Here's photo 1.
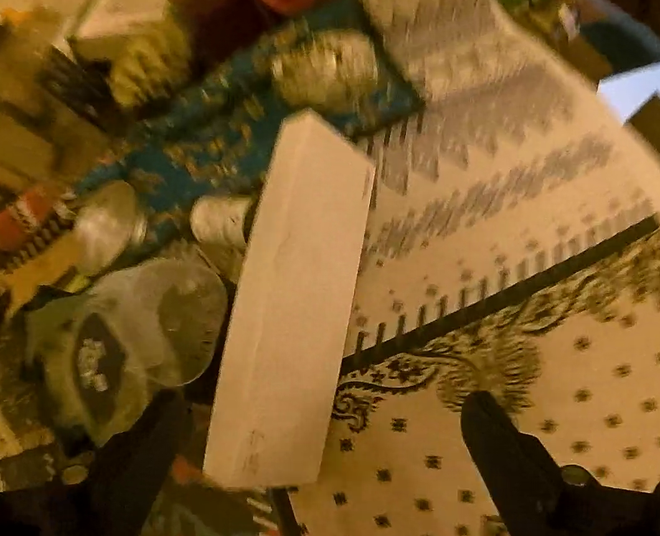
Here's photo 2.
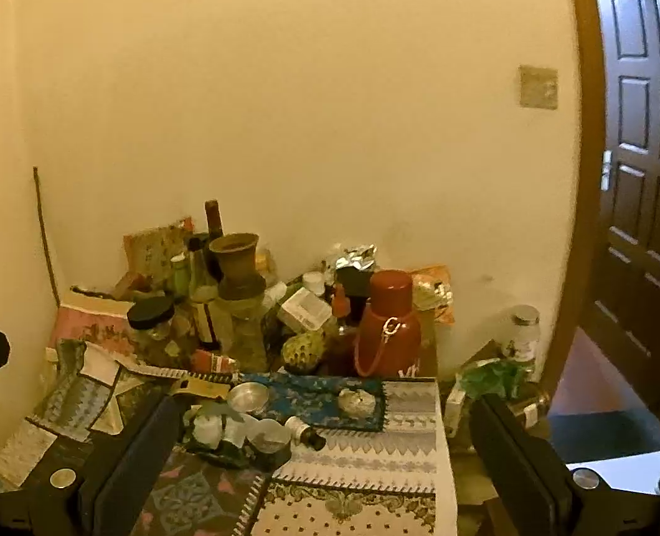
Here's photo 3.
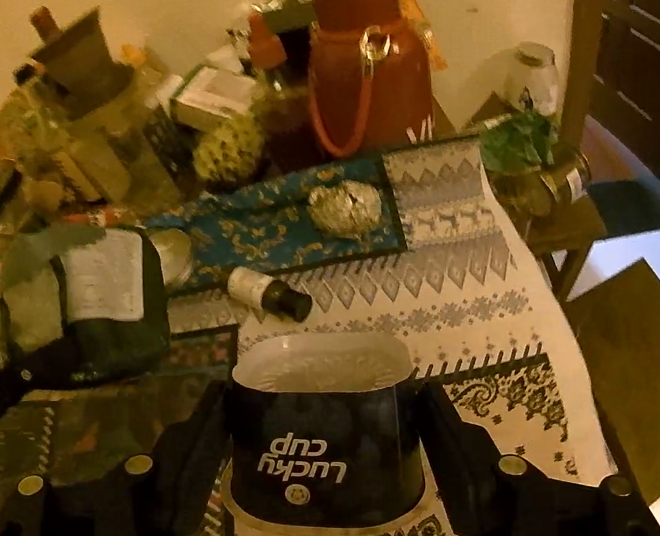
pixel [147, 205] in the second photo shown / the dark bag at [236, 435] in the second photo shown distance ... 0.662 m
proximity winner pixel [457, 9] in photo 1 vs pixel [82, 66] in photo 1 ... pixel [457, 9] in photo 1
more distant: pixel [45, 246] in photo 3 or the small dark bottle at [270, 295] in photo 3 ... the small dark bottle at [270, 295] in photo 3
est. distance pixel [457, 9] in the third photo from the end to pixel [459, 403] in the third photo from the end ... 0.211 m
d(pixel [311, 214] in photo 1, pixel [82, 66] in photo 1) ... 0.275 m
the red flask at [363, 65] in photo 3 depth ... 0.255 m
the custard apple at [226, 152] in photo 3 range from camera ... 0.330 m
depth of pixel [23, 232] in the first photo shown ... 0.224 m
